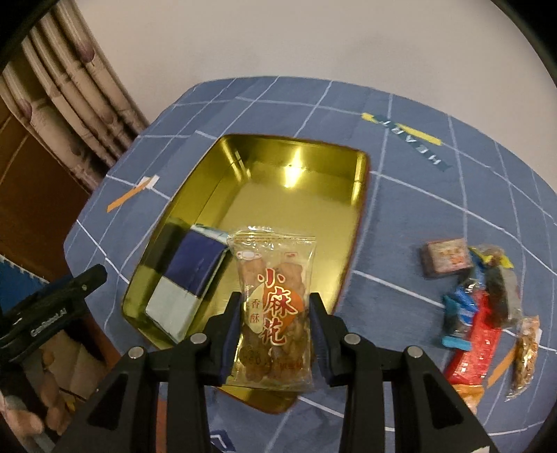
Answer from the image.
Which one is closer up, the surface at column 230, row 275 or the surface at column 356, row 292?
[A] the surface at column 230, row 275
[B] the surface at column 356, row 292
[B]
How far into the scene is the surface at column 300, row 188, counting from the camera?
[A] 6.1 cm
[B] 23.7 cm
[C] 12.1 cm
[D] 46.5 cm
[B]
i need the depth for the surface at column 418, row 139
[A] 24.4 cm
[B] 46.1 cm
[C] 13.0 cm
[A]
